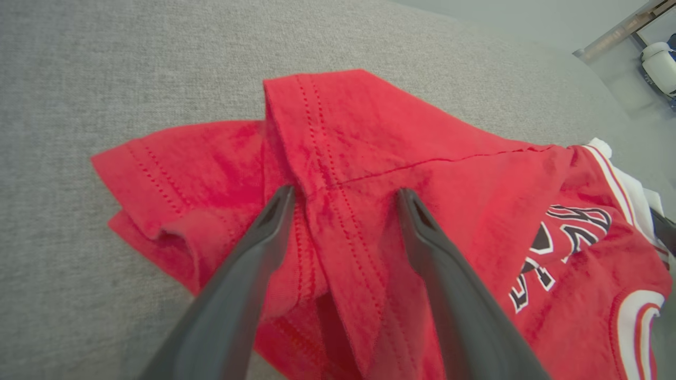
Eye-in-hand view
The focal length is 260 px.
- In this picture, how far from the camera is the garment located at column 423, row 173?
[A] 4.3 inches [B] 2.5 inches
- [A] 4.3 inches
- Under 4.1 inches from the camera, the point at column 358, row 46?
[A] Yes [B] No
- [B] No
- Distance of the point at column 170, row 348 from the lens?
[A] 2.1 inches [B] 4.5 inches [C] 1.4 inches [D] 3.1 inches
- [A] 2.1 inches
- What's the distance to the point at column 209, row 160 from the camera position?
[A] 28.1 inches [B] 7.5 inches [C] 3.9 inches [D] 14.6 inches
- [C] 3.9 inches
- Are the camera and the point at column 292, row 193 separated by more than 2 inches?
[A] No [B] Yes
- [B] Yes
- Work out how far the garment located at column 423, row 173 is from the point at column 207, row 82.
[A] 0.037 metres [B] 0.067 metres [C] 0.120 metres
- [C] 0.120 metres
